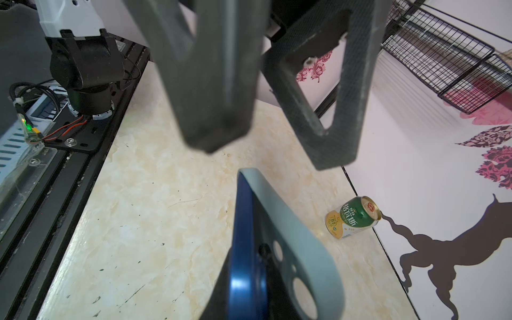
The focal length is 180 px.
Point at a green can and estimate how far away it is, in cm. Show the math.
Pixel: (358, 215)
Edges: (330, 232), (375, 204)
Size in the image = sqrt((375 - 330)^2 + (232 - 204)^2) = 53 px
True size ≈ 12.1 cm
Distance from the camera = focal length * true size / size in the image = 180 * 12.1 / 53 = 41.1 cm
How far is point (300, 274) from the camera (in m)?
0.081
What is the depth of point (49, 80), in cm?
35.5
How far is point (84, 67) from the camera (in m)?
0.260
